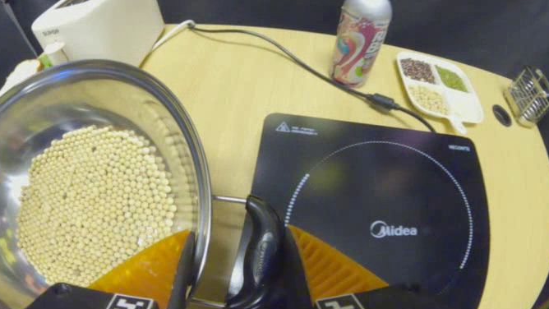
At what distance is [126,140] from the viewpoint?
20.8 centimetres

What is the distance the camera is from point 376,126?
296mm

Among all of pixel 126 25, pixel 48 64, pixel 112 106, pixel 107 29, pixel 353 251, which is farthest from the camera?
pixel 48 64

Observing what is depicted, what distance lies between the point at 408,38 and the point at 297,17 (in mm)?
280

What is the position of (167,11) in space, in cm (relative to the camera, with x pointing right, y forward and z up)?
(-24.6, 51.0, 38.8)

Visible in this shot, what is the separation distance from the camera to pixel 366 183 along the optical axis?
25.7 centimetres

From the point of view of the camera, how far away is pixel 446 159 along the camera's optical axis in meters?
0.269

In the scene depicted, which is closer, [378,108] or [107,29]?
[107,29]

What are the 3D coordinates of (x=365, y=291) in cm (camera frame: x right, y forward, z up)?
(3.4, 7.9, -5.6)

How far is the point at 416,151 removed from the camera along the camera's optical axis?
0.276 meters

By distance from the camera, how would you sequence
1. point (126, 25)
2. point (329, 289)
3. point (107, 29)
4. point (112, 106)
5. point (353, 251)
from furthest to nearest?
point (126, 25) > point (107, 29) > point (353, 251) > point (112, 106) > point (329, 289)

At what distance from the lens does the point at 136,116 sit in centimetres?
19.4

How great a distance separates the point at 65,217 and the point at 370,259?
0.273 m

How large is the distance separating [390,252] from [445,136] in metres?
0.180

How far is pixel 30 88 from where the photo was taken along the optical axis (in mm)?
153

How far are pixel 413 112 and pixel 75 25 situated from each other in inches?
18.43

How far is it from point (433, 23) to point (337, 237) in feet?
1.925

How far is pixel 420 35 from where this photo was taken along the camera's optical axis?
512 mm

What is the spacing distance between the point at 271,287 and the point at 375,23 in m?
0.334

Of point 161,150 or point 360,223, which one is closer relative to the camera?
point 161,150

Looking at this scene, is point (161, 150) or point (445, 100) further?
point (445, 100)

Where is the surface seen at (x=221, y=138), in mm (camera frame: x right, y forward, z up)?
(-66, 327, 22)

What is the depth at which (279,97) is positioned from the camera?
37.4cm
